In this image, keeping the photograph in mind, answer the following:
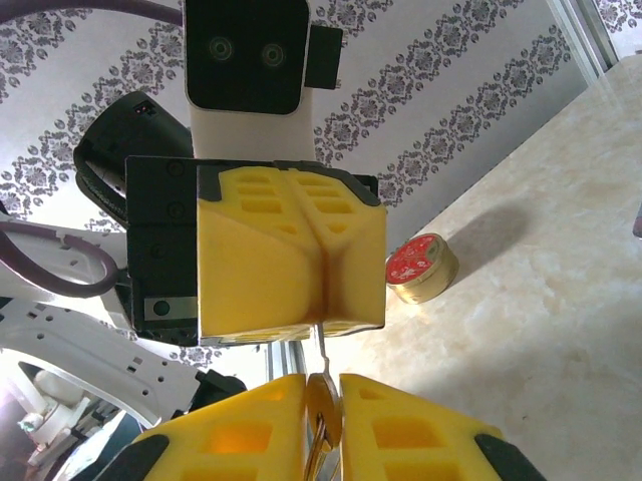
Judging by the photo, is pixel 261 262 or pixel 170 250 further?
pixel 170 250

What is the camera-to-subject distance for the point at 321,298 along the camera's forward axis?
7.9 centimetres

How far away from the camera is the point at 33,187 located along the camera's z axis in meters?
0.624

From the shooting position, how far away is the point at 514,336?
1.261 ft

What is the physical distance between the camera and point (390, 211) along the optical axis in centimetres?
72.4

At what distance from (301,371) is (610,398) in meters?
0.403

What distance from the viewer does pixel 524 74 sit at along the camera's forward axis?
686 millimetres

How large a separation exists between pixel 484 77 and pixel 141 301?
2.317 feet

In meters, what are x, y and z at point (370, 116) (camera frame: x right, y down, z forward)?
(0.084, -0.218, 0.670)

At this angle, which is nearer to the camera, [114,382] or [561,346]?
[561,346]

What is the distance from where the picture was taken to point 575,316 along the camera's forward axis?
35.5 cm

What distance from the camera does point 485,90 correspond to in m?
0.685

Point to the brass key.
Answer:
[321,426]

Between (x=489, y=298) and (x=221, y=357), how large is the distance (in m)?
0.517

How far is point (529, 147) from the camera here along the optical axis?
62.8 centimetres

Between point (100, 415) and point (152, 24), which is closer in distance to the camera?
point (152, 24)

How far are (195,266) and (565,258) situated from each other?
40.2 centimetres

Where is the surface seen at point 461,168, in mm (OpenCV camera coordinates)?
(257, -139, 719)
